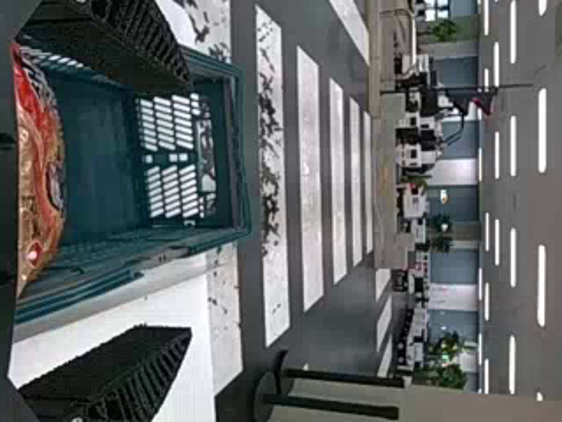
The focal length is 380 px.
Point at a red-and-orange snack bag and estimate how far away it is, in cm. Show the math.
Location: (41, 176)
Opposite edges: (37, 69), (40, 269)
Apparent size = sqrt((40 - 37)**2 + (269 - 69)**2) = 200 px
Real size ~ 13.2 cm
Depth = focal length * real size / apparent size = 380 * 13.2 / 200 = 25.1 cm
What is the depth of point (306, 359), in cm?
331.7
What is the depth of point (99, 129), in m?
0.45
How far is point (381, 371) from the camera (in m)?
7.49
